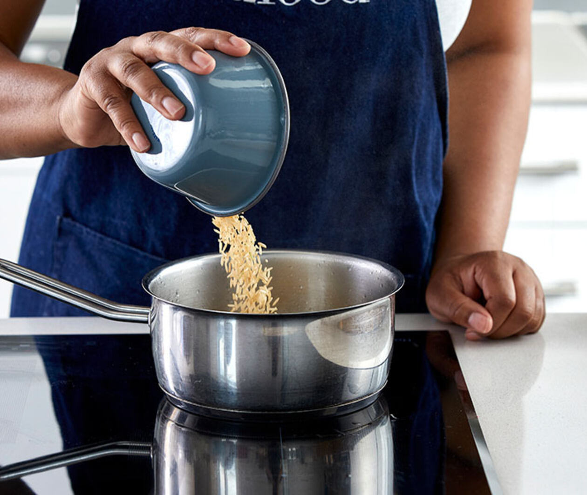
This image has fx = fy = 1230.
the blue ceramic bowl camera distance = 81.5 cm
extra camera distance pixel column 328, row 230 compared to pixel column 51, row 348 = 16.3 cm
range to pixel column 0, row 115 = 107.1 cm
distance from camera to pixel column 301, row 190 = 116.0 cm
